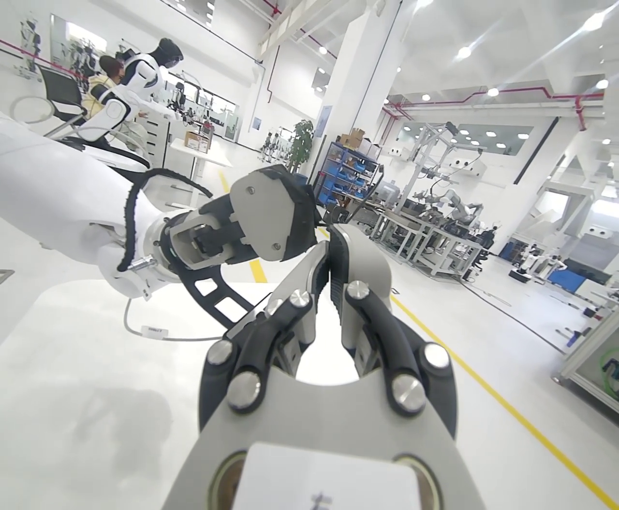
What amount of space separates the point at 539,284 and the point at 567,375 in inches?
191.67

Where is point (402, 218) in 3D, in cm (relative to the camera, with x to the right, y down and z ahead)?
(134.2, -36.4, 390.7)

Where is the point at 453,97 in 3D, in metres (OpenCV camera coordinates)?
(3.458, -3.878, 5.924)

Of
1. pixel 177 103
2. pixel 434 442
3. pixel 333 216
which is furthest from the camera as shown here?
pixel 177 103

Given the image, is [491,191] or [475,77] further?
[491,191]

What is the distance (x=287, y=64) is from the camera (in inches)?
248.67

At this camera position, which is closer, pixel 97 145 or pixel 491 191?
pixel 97 145

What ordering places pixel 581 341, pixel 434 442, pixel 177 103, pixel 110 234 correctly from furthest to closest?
1. pixel 177 103
2. pixel 581 341
3. pixel 110 234
4. pixel 434 442

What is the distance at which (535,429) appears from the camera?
1.502 meters

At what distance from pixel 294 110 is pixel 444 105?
444.9cm

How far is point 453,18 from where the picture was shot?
410.9 centimetres

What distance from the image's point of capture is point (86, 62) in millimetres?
3755

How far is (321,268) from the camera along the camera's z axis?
0.104 metres

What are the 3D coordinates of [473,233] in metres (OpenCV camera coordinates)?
(2.623, -0.101, 3.870)

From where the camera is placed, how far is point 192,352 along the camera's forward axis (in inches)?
15.07

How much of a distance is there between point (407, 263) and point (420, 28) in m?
4.969

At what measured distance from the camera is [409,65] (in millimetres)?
5518

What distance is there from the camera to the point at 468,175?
6.224 metres

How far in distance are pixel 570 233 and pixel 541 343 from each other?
417.0cm

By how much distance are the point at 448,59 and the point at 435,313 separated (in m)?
5.601

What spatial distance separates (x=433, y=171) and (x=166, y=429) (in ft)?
15.662

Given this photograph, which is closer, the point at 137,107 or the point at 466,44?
the point at 137,107

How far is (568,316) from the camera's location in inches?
176.96
